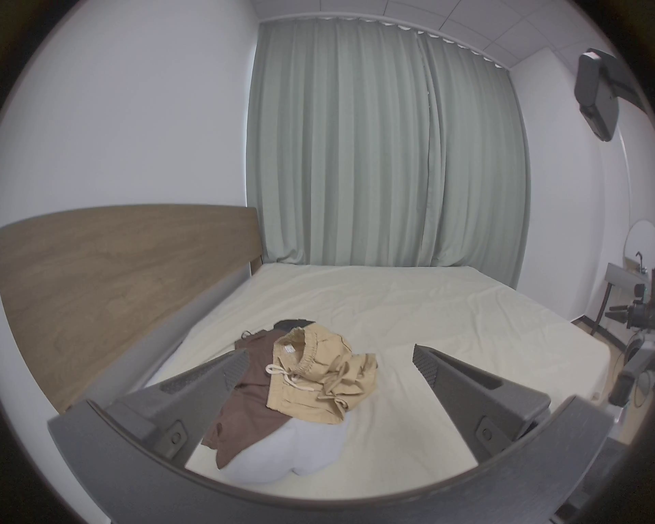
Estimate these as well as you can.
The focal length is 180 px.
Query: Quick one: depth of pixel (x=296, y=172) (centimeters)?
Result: 126.6 centimeters
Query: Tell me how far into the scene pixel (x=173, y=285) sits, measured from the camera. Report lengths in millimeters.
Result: 516 millimeters
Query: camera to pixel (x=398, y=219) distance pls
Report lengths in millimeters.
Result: 1396 millimeters
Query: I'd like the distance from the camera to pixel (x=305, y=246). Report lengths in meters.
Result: 1.475 meters
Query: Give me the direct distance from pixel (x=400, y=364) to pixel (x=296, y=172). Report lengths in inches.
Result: 53.7 inches
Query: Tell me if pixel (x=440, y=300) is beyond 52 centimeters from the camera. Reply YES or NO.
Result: YES
